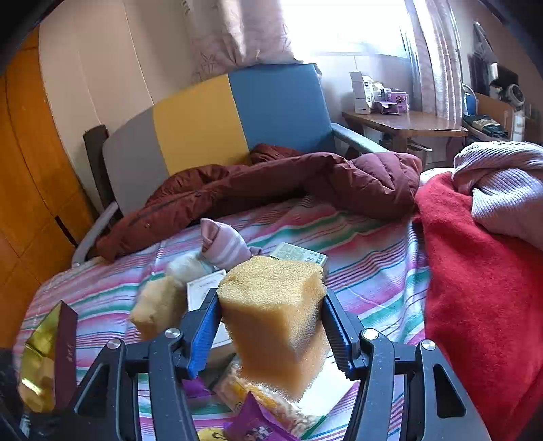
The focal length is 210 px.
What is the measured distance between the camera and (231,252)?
26.9 cm

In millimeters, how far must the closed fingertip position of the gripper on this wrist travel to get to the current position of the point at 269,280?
32

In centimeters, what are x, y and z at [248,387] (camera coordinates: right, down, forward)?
(-1.9, 12.9, 14.6)

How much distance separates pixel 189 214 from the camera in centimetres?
39.2

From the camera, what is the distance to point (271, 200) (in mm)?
407

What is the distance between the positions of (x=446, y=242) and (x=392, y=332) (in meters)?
0.123

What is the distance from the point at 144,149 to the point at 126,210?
0.347m

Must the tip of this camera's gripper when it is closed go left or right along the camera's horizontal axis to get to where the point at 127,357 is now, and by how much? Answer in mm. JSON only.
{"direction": "left", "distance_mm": 55}

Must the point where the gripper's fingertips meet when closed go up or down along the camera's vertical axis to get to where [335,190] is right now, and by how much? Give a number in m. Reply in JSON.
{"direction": "up", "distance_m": 0.112}

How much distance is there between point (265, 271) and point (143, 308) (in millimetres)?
189

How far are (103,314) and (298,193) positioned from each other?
0.448 metres

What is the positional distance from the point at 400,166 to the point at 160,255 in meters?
0.480

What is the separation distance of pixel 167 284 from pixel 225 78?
85.9cm

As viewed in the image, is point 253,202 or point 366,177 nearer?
point 366,177

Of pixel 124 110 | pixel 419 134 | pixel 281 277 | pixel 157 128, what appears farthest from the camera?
pixel 124 110

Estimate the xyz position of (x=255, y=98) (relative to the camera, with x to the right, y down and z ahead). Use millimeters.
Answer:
(-62, -573, 716)

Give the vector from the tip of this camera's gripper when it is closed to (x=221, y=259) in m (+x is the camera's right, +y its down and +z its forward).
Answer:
(-0.065, -0.009, 0.135)

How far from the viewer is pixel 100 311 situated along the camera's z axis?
0.286m

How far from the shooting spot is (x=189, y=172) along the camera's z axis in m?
0.496

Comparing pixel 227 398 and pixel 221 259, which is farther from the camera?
pixel 221 259

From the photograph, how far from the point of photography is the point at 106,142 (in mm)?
749

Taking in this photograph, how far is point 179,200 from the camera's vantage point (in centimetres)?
39.9

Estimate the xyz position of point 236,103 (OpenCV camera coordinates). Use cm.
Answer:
(-14.2, -55.1, 72.1)

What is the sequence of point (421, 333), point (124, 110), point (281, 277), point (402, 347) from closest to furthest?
point (402, 347) < point (281, 277) < point (421, 333) < point (124, 110)

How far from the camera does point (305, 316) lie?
0.301 feet

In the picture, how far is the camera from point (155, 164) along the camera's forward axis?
31.70 inches

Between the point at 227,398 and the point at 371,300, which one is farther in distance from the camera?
the point at 371,300
